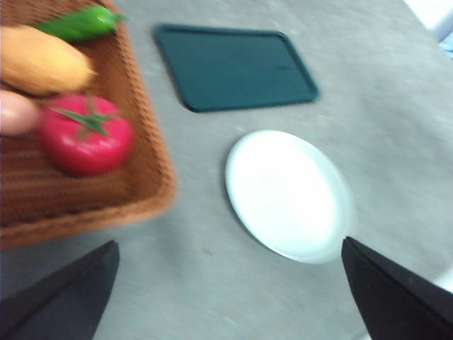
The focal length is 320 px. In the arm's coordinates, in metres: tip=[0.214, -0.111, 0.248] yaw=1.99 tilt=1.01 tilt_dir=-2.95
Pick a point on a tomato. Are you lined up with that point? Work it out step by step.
Tomato: at (85, 138)
Going straight down, the gripper lands at: (151, 337)
Error right in the image ≈ -0.090 m
Error up in the image ≈ 0.143 m
Image right, in the arm's axes = (cos(yaw), sin(yaw)) = (cos(1.99), sin(1.99)) = (-0.407, 0.913)
Image up, in the arm's axes = (-sin(yaw), cos(yaw)) = (-0.913, -0.407)
Move = error right * image right + error up * image up = -0.090 * (-0.407, 0.913) + 0.143 * (-0.913, -0.407) = (-0.094, -0.140) m
Goal = tip + move = (0.214, -0.111) + (-0.094, -0.140) = (0.120, -0.251) m
Distance to move = sqrt((-0.094)^2 + (-0.140)^2) = 0.169 m
Lined up (within 0.02 m)? 0.169 >= 0.02, so no
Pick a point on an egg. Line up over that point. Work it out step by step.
Egg: at (19, 113)
Going straight down, the gripper lands at: (151, 337)
Error right in the image ≈ -0.158 m
Error up in the image ≈ 0.176 m
Image right, in the arm's axes = (cos(yaw), sin(yaw)) = (cos(1.99), sin(1.99)) = (-0.407, 0.913)
Image up, in the arm's axes = (-sin(yaw), cos(yaw)) = (-0.913, -0.407)
Move = error right * image right + error up * image up = -0.158 * (-0.407, 0.913) + 0.176 * (-0.913, -0.407) = (-0.096, -0.216) m
Goal = tip + move = (0.214, -0.111) + (-0.096, -0.216) = (0.118, -0.327) m
Distance to move = sqrt((-0.096)^2 + (-0.216)^2) = 0.236 m
Lined up already (within 0.02 m)? 0.236 >= 0.02, so no
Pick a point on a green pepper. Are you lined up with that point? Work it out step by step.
Green pepper: at (93, 21)
Going straight down, the gripper lands at: (151, 337)
Error right in the image ≈ -0.120 m
Error up in the image ≈ 0.301 m
Image right, in the arm's axes = (cos(yaw), sin(yaw)) = (cos(1.99), sin(1.99)) = (-0.407, 0.913)
Image up, in the arm's axes = (-sin(yaw), cos(yaw)) = (-0.913, -0.407)
Move = error right * image right + error up * image up = -0.120 * (-0.407, 0.913) + 0.301 * (-0.913, -0.407) = (-0.226, -0.232) m
Goal = tip + move = (0.214, -0.111) + (-0.226, -0.232) = (-0.012, -0.343) m
Distance to move = sqrt((-0.226)^2 + (-0.232)^2) = 0.324 m
Lined up (within 0.02 m)? 0.324 >= 0.02, so no
